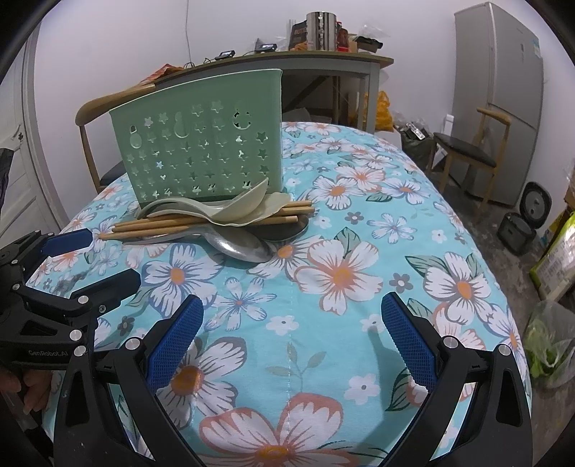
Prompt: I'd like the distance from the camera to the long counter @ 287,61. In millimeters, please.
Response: Maybe 526 millimeters.

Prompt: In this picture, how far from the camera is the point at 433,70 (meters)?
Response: I'd say 1.197 meters.

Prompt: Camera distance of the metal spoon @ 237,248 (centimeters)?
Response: Somewhere near 16.6 centimeters.

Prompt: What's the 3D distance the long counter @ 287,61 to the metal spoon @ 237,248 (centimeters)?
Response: 65.8 centimeters

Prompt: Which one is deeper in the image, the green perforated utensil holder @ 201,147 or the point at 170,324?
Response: Probably the green perforated utensil holder @ 201,147.

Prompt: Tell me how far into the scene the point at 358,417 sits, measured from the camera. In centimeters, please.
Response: Approximately 7.8 centimeters.

